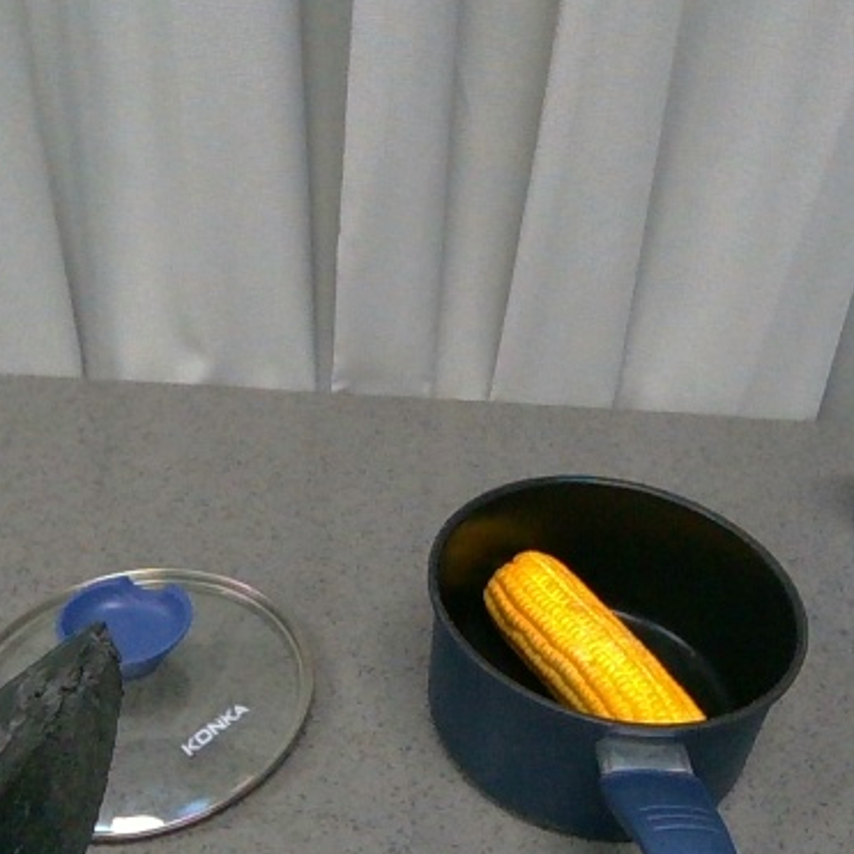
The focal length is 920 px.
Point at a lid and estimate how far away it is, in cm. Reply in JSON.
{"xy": [215, 717], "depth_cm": 44.7}
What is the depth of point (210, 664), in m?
0.48
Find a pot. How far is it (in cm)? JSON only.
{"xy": [691, 583], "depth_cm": 48.6}
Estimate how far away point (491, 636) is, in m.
0.49
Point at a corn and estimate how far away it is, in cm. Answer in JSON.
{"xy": [574, 641], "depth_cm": 42.1}
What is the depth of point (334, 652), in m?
0.49
